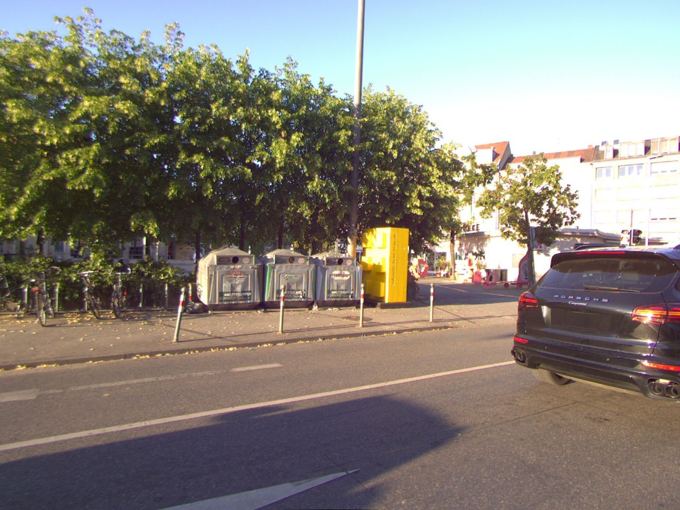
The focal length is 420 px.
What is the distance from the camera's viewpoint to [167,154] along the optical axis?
1120 cm

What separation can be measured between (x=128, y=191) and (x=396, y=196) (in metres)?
8.25

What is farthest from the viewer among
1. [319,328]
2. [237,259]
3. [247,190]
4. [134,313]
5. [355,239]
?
[355,239]

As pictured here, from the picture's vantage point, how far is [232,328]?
852cm

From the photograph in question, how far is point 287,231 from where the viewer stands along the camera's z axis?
15.7 m

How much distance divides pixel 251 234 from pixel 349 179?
3.62 metres

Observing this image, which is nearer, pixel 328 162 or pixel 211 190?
pixel 211 190

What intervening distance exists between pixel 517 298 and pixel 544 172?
22.0 meters

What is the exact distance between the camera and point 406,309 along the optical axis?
12.0 metres

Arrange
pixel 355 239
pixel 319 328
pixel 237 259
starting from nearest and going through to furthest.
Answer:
pixel 319 328 → pixel 237 259 → pixel 355 239

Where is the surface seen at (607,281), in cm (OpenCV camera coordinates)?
(250, 24, 394)

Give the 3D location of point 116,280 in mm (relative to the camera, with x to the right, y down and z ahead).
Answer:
(-5574, 608, 10390)

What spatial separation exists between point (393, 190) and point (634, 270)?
11.2m

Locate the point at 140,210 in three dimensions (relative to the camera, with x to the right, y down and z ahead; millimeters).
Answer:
(-5062, -1082, 10593)

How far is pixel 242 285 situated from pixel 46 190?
4.99 metres

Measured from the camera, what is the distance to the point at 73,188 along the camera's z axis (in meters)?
9.95

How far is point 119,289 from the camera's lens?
10.8 meters

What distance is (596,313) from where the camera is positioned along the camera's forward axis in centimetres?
384

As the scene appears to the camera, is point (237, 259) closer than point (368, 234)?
Yes

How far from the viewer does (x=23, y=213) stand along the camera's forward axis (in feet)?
32.0

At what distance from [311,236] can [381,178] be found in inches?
119

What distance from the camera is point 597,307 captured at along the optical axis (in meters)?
3.76

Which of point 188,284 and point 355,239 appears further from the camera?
point 355,239
